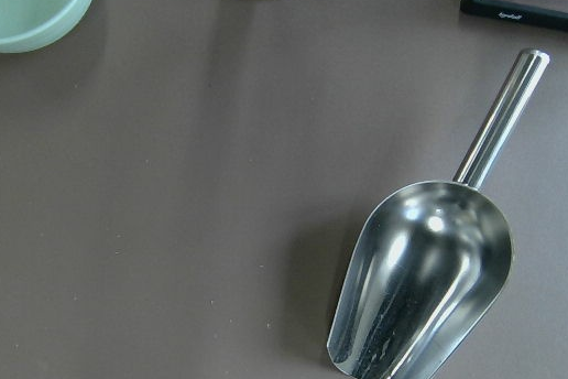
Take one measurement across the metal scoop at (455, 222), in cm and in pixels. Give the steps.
Physical span ≈ 8.1 cm
Edges: (410, 185), (510, 267)
Span in pixels = √((510 - 410)² + (267 - 185)²) = 129 px
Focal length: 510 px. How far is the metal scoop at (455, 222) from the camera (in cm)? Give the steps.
Distance = focal length · physical span / span in pixels = 510 · 8.1 / 129 = 32.0 cm
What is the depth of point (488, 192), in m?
0.366
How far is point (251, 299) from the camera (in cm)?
36.4
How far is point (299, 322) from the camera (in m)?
0.363
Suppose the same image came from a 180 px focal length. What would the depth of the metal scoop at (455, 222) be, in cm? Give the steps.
Distance = focal length · physical span / span in pixels = 180 · 8.1 / 129 = 11.3 cm
